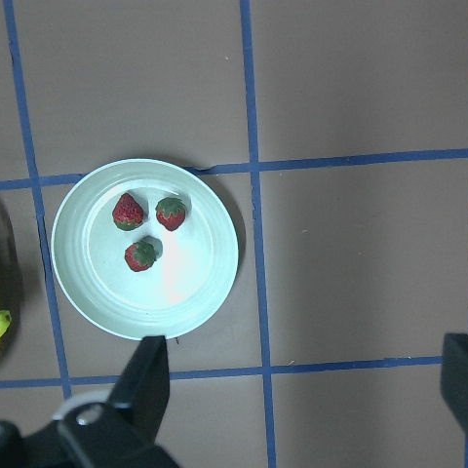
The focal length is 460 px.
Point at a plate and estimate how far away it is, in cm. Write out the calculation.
Location: (169, 299)
Edges: (52, 249), (237, 249)
Apparent size = 237 - 52 = 185 px
Physical size: about 19.7 cm
Depth = focal length * physical size / apparent size = 460 * 19.7 / 185 = 49.0 cm
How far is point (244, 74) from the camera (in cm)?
46.9
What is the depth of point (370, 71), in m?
0.468
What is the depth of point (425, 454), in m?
0.554
